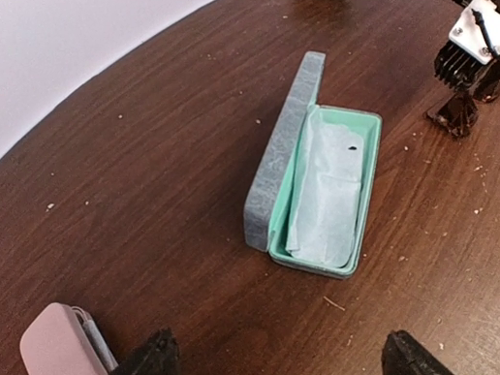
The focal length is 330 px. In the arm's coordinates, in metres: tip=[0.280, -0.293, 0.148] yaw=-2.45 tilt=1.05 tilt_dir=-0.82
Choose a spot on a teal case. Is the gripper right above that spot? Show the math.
Teal case: at (270, 196)
Going straight down, the gripper lands at: (301, 369)
Error right in the picture ~ -0.011 m
Error up in the picture ~ 0.090 m
Picture right, in the arm's axes = (cos(yaw), sin(yaw)) = (cos(-2.45), sin(-2.45)) = (-0.770, -0.638)
Picture up, in the arm's axes = (-sin(yaw), cos(yaw)) = (0.638, -0.770)
Move = error right * picture right + error up * picture up = -0.011 * (-0.770, -0.638) + 0.090 * (0.638, -0.770) = (0.066, -0.062) m
Goal = tip + move = (0.280, -0.293) + (0.066, -0.062) = (0.346, -0.355) m
Distance to move = sqrt(0.066**2 + (-0.062)**2) = 0.091 m
Lined up (within 0.02 m)? 0.091 >= 0.02, so no
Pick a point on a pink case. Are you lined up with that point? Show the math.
Pink case: at (61, 360)
Going straight down, the gripper lands at: (301, 369)
Error right in the picture ~ -0.174 m
Error up in the picture ~ -0.016 m (as if seen from straight overhead; perspective puts the point's pixel above the landing spot)
Picture right, in the arm's axes = (cos(yaw), sin(yaw)) = (cos(-2.45), sin(-2.45)) = (-0.770, -0.638)
Picture up, in the arm's axes = (-sin(yaw), cos(yaw)) = (0.638, -0.770)
Move = error right * picture right + error up * picture up = -0.174 * (-0.770, -0.638) + (-0.016) * (0.638, -0.770) = (0.124, 0.123) m
Goal = tip + move = (0.280, -0.293) + (0.124, 0.123) = (0.404, -0.170) m
Distance to move = sqrt(0.124**2 + 0.123**2) = 0.175 m
Lined up (within 0.02 m)? 0.175 >= 0.02, so no
